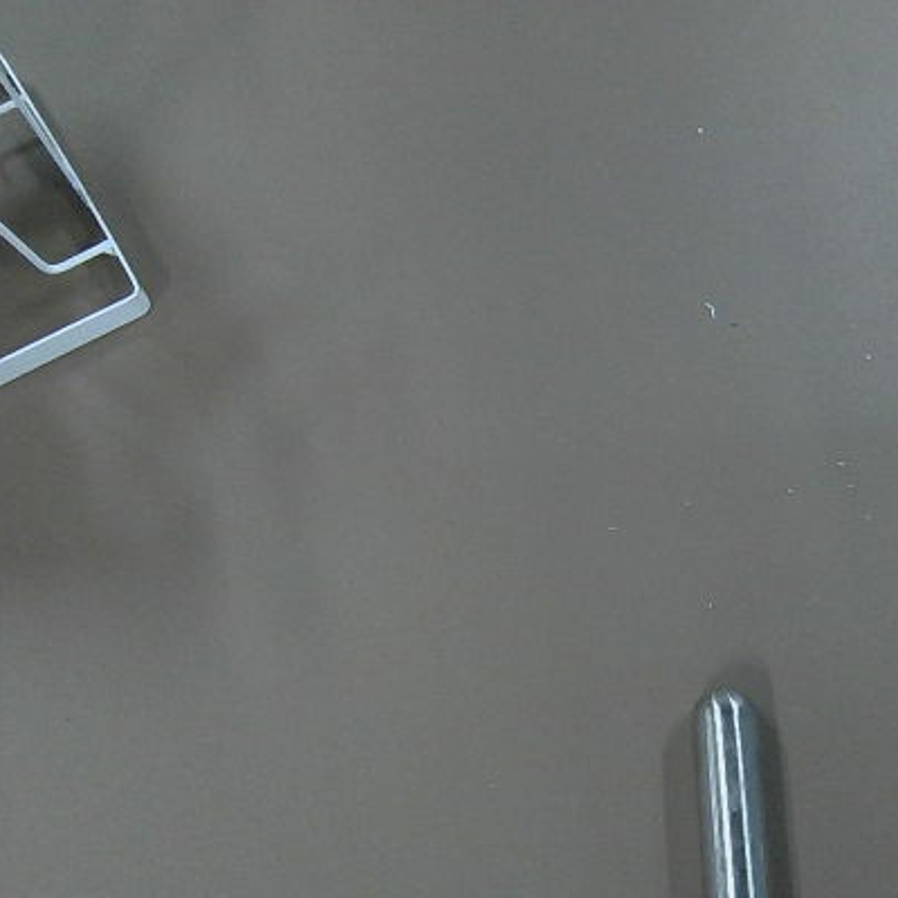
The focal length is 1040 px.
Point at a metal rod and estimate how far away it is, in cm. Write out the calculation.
Position in the image: (732, 798)
Edges: (709, 886), (767, 882)
Apparent size = √((767 − 709)² + (886 − 882)²) = 58 px
True size ≈ 2.1 cm
Distance = focal length × true size / apparent size = 1040 × 2.1 / 58 = 37.7 cm
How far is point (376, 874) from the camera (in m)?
0.37
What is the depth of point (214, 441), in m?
0.41
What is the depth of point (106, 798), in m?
0.37
